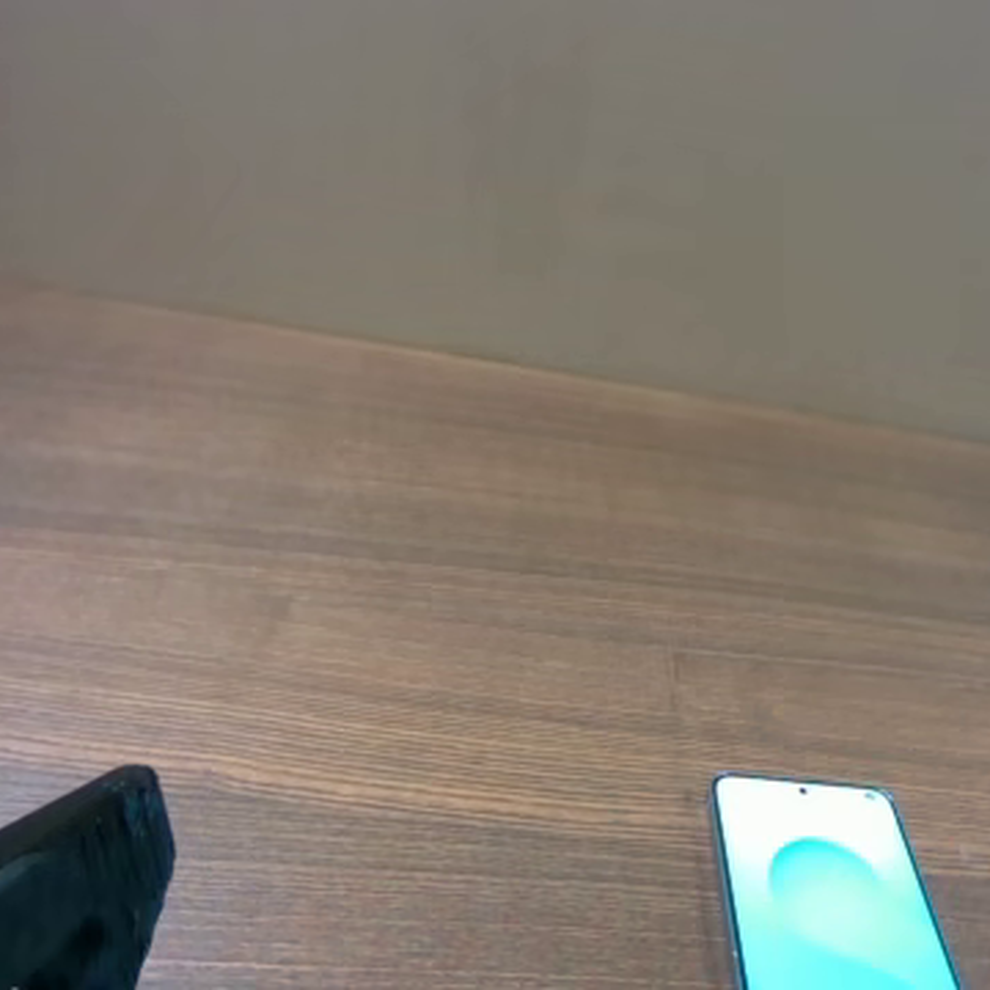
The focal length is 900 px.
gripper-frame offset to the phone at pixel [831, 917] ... Right: 7.3 centimeters; down: 17.7 centimeters; forward: 12.8 centimeters
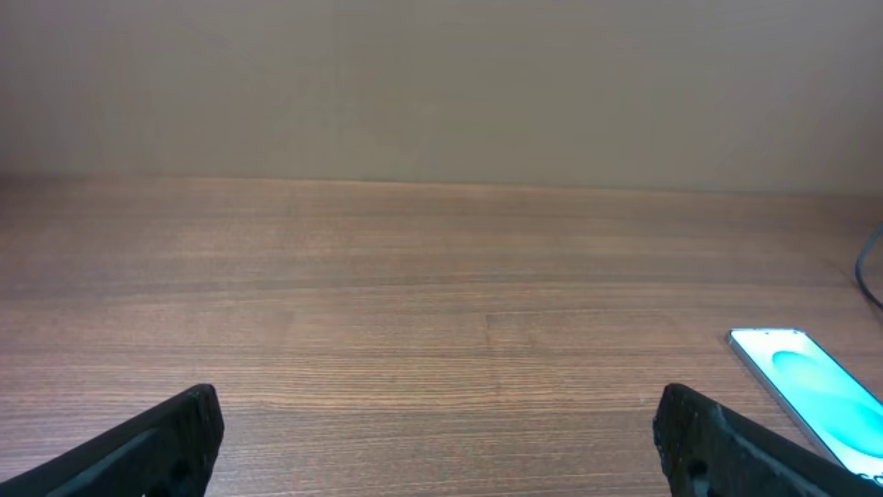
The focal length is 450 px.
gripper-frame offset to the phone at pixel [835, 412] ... Right: 27.7 centimeters; down: 16.8 centimeters; forward: 16.0 centimeters
